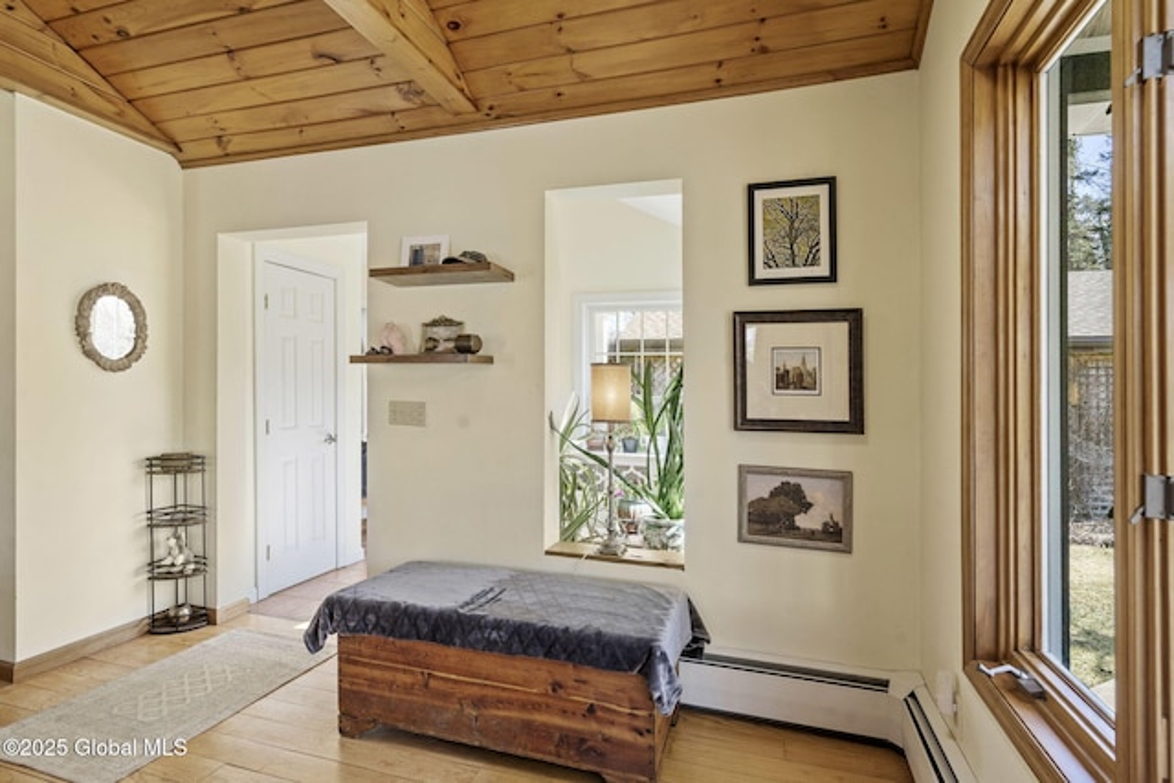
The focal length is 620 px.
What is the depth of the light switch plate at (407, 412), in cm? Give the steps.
Endpoints: (388, 414), (426, 414)
Actual size ≈ 18.6 cm
Size in the image = 426 - 388 = 38 px
Distance = focal length × actual size / size in the image = 620 × 18.6 / 38 = 303.5 cm
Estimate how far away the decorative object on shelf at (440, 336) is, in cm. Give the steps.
Endpoints: (421, 330), (464, 330)
Actual size ≈ 19.9 cm
Size in the image = 464 - 421 = 43 px
Distance = focal length × actual size / size in the image = 620 × 19.9 / 43 = 286.9 cm
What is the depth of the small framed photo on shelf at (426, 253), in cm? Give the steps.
Endpoints: (400, 251), (449, 249)
Actual size ≈ 22.8 cm
Size in the image = √((449 - 400)² + (251 - 249)²) = 49 px
Distance = focal length × actual size / size in the image = 620 × 22.8 / 49 = 288.5 cm
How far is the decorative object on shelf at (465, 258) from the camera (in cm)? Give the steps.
Endpoints: (441, 261), (489, 260)
Actual size ≈ 20.9 cm
Size in the image = √((489 - 441)² + (261 - 260)²) = 48 px
Distance = focal length × actual size / size in the image = 620 × 20.9 / 48 = 270.0 cm
